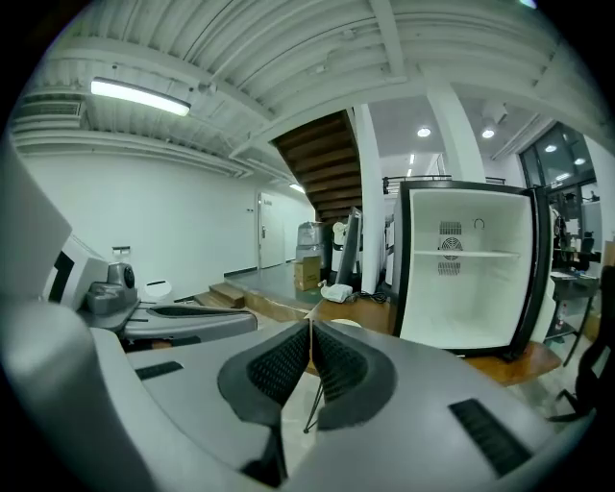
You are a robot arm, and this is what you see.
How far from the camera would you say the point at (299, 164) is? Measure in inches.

roughly 138 in

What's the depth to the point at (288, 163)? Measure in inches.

roughly 135 in

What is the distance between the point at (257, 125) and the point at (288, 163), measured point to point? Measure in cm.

roughly 122 cm

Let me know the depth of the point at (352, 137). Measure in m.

roughly 2.54 m

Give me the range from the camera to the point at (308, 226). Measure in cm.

roughly 342 cm

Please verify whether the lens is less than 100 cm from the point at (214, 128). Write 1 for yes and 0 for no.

0

